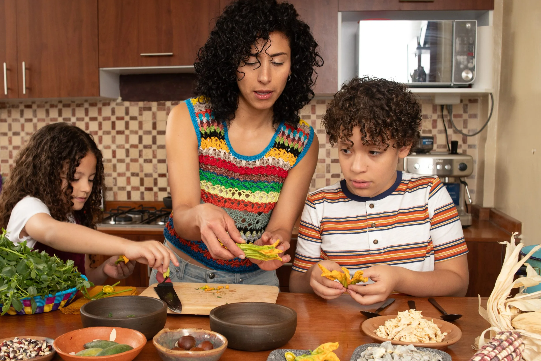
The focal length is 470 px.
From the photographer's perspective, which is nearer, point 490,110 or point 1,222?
point 1,222

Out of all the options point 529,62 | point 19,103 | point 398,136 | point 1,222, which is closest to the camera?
point 398,136

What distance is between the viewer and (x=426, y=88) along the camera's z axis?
2.78 metres

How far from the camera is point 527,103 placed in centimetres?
230

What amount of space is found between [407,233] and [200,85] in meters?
0.87

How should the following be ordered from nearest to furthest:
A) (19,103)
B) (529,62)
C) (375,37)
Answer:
(529,62), (375,37), (19,103)

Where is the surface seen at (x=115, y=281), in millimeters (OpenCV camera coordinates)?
(-863, 564, 2637)

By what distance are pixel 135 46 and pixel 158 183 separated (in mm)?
936

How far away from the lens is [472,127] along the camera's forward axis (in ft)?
9.91

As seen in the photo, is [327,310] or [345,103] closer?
[327,310]

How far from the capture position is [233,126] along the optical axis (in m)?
1.65

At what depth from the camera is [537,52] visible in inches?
84.9

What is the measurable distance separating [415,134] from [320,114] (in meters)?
1.66

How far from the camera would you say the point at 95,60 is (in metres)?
2.89

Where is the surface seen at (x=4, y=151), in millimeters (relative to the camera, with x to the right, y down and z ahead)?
(-1936, -209, 3445)

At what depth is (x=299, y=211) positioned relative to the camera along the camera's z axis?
5.47 ft

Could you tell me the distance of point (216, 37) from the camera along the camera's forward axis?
5.12 ft

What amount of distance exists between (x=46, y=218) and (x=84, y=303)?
0.44 metres

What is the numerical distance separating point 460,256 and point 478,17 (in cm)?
195

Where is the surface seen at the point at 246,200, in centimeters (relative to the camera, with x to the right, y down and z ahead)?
(-8, 7, 161)

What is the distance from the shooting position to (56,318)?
116 cm

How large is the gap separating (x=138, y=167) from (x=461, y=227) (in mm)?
2327

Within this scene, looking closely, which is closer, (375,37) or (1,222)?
(1,222)
